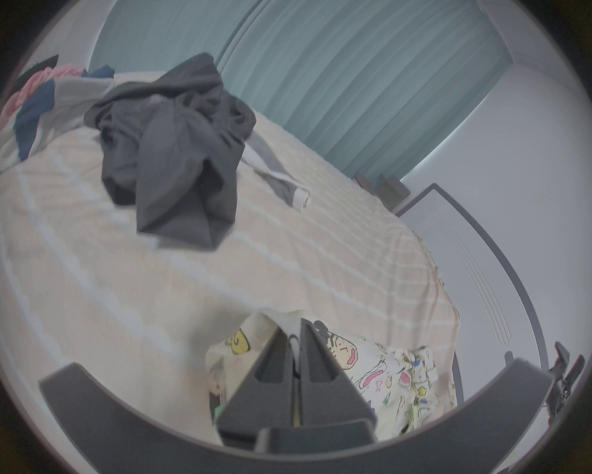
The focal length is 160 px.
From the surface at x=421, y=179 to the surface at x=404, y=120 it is 511 mm.
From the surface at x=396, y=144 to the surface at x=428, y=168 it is 351 mm.
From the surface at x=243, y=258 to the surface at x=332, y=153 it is 1273 mm.
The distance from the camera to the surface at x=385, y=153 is 1185 mm.
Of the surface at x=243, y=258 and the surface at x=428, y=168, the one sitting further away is the surface at x=428, y=168.
